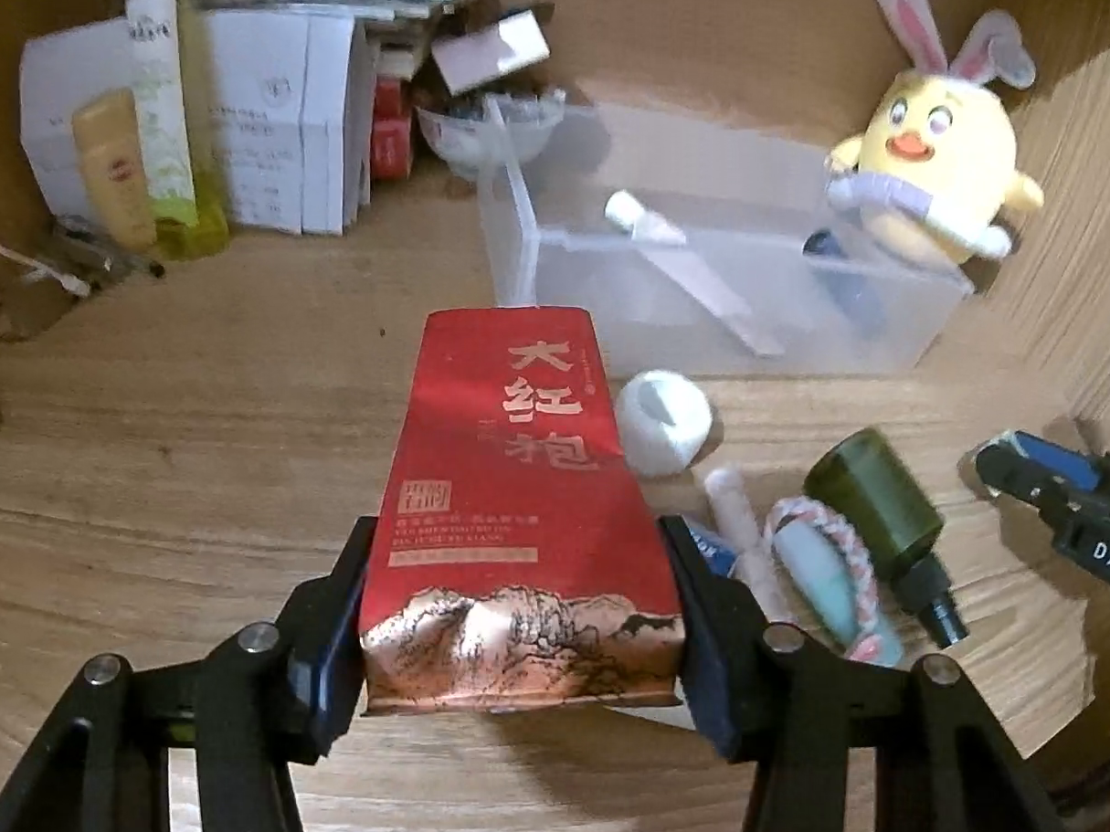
How much is the width of the red tea pouch? [cm]
=> 5.3 centimeters.
